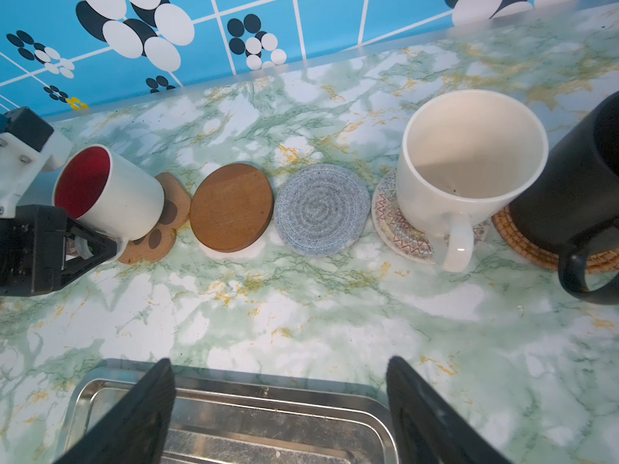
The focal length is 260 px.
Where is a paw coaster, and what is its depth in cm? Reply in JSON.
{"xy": [161, 232], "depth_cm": 35.0}
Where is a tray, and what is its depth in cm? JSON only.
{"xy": [249, 404], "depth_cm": 25.3}
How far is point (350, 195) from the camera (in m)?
0.297
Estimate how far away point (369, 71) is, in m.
0.361
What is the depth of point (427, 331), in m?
0.240
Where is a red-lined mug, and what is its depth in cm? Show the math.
Pixel: (120, 195)
Edges: (91, 227), (130, 162)
Size in pixels = sqrt((130 - 91)**2 + (227 - 162)**2) = 76 px
Real size ~ 7.7 cm
Distance = focal length * real size / size in pixels = 260 * 7.7 / 76 = 26.3 cm
